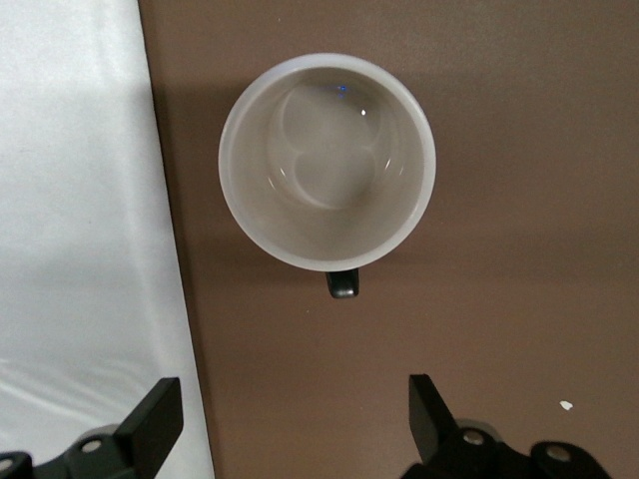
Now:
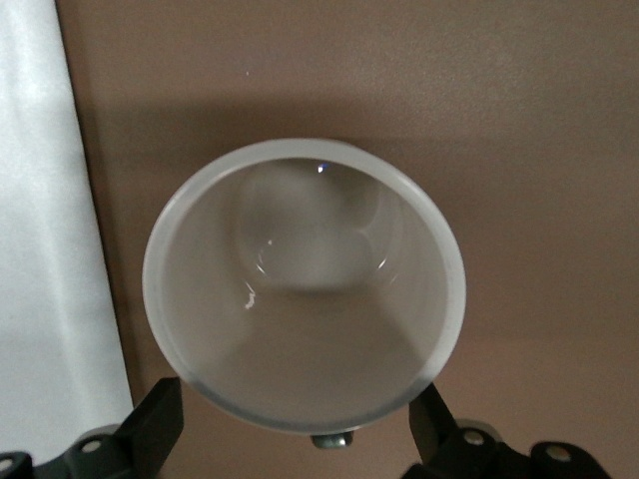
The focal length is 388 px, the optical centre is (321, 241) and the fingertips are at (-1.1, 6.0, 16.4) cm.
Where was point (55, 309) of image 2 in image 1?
[125, 215]
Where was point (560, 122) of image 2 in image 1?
[523, 58]
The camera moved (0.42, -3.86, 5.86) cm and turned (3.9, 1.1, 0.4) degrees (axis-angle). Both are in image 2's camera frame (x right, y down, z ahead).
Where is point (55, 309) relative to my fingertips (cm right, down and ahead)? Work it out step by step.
Match in image 1: (125, 215)
Lens distortion: small
With the camera's turn undone = (125, 215) rotated by (-3.9, -1.1, -0.4) degrees = (116, 243)
Parallax in y = 243 − 309 = -66 px
Pixels from centre = 243 − 241 = 2 px
Depth = (focal length × move down − pixels from centre × move ahead) ÷ parallax = (388 × (-3.86) − 2 × 5.86) ÷ (-66) = (-1497.68 − 11.72) ÷ (-66) = -1509.4 ÷ (-66) = 22.9 cm
Right of the camera ≈ -16.0 cm
Down from the camera ≈ 4.1 cm
From the fingertips = (right, down, depth) − fingertips = (-16.0, 4.1, 22.9) − (-1.1, 6.0, 16.4) = (-14.9, -1.9, 6.5) cm
Between the fingers? no
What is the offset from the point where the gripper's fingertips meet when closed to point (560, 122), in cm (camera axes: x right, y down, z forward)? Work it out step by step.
Match in image 1: (523, 58)
Lens distortion: small
With the camera's turn undone = (523, 58) rotated by (-3.9, -1.1, -0.4) degrees = (507, 90)
Parallax in x = 507 − 560 = -53 px
Pixels from centre = 507 − 321 = 186 px
Depth = (focal length × move right − pixels from centre × move ahead) ÷ parallax = (388 × 0.42 − 186 × 5.86) ÷ (-53) = (162.96 − 1089.96) ÷ (-53) = -927 ÷ (-53) = 17.5 cm
Right of the camera = (x − centre x) × depth ÷ focal length = (560 − 321) × 17.5 ÷ 388 = 10.8 cm
Down from the camera = (y − centre y) × depth ÷ focal length = (122 − 241) × 17.5 ÷ 388 = -5.4 cm
From the fingertips = (right, down, depth) − fingertips = (10.8, -5.4, 17.5) − (-1.1, 6.0, 16.4) = (11.9, -11.4, 1.1) cm
Between the fingers? no
